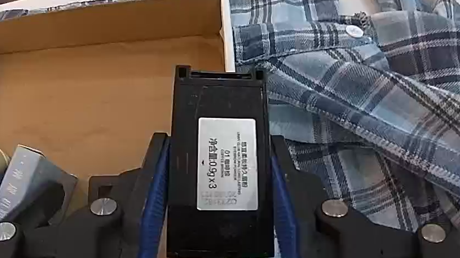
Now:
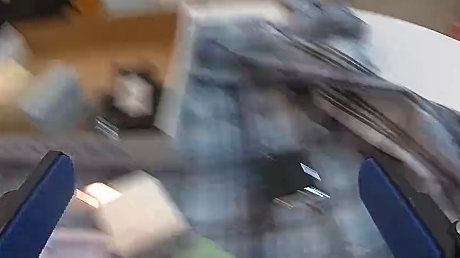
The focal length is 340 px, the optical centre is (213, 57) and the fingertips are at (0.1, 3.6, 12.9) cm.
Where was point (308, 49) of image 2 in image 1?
[435, 101]
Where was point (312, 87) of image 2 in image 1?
[443, 190]
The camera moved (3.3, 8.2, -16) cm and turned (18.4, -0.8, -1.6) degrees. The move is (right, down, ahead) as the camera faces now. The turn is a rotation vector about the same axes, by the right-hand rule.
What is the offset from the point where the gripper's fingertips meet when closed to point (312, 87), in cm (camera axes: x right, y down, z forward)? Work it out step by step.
Match in image 1: (443, 190)
Lens distortion: noticeable, but triangulation still works here
Without the rotation = (443, 190) rotated by (-18.4, 0.8, 1.6) degrees = (495, 351)
Parallax in y = 351 - 87 = 264 px
Pixels from centre = 351 - 57 = 294 px
Depth = (focal length * move down - pixels from centre * move ahead) / parallax = (340 * 8.2 - 294 * (-16)) / 264 = (2788 - (-4704)) / 264 = 7492 / 264 = 28.4 cm
Right of the camera ~ 8.5 cm
Down from the camera ~ 2.6 cm
From the fingertips = (right, down, depth) - fingertips = (8.5, 2.6, 28.4) - (0.1, 3.6, 12.9) = (8.4, -1.0, 15.5) cm
Is that point where the fingertips would close? no
